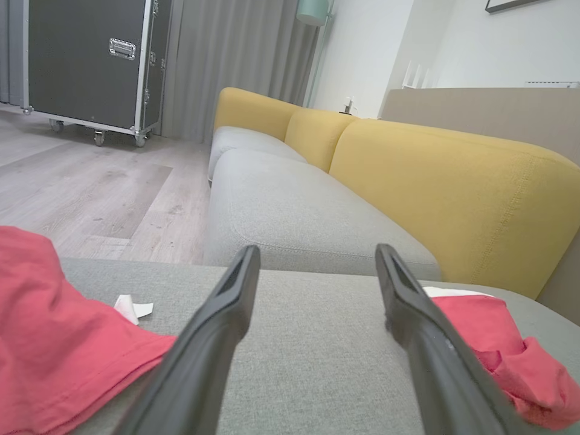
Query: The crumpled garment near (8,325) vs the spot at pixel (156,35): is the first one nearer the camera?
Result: yes
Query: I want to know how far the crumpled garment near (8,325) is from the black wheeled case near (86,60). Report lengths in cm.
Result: ~247.0cm
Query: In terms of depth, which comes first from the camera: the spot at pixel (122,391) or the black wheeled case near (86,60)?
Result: the spot at pixel (122,391)
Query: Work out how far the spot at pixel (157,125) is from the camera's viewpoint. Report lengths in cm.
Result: ~322.5cm
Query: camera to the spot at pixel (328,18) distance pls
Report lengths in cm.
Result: ~299.5cm
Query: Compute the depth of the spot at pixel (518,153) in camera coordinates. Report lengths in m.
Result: ~0.669m
